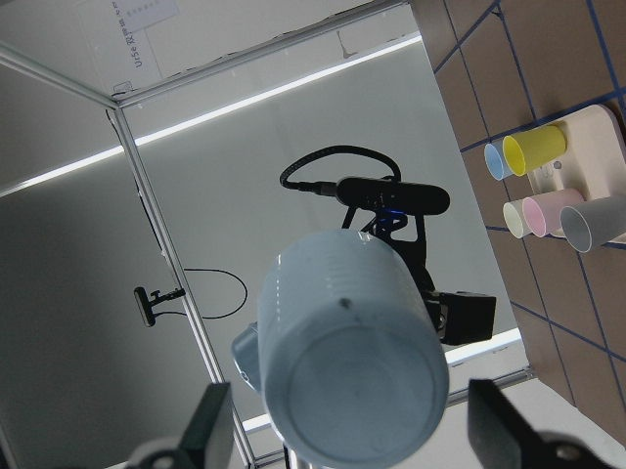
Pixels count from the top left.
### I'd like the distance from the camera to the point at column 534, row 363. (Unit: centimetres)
135.9 cm.

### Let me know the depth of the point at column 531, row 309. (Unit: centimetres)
Maybe 122.4 cm.

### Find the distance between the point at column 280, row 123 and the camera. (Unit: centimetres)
Approximately 230.3 cm.

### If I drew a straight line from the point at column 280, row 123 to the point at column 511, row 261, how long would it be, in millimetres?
Roughly 1430 mm.

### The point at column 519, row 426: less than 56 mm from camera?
nope

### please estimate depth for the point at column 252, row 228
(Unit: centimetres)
Around 237.6 cm.

